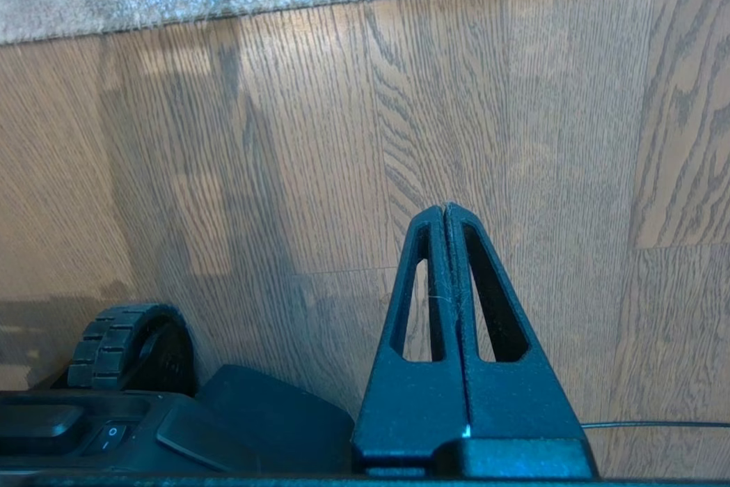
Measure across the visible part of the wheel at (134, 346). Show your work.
Actual size ≈ 12.8 cm
Endpoints: (78, 344), (192, 350)
Size in pixels = √((192 − 78)² + (350 − 344)²) = 114 px
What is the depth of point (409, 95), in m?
0.429
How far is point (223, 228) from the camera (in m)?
0.500
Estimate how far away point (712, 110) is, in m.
0.421
